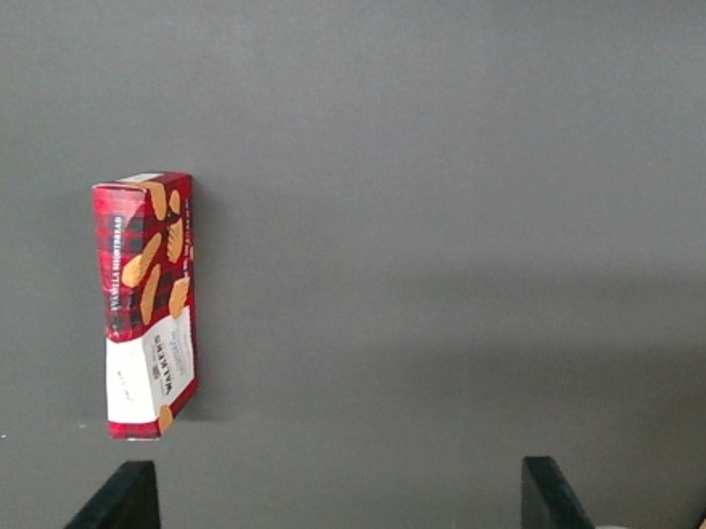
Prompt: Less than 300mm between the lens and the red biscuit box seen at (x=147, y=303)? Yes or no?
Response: no

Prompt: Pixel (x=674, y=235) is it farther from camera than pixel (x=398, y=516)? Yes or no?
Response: no

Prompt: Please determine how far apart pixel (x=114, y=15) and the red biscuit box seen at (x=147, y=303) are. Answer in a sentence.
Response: The Euclidean distance from pixel (x=114, y=15) to the red biscuit box seen at (x=147, y=303) measures 235mm.

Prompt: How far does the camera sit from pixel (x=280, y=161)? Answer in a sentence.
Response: From the look of it, pixel (x=280, y=161) is 533mm from the camera.

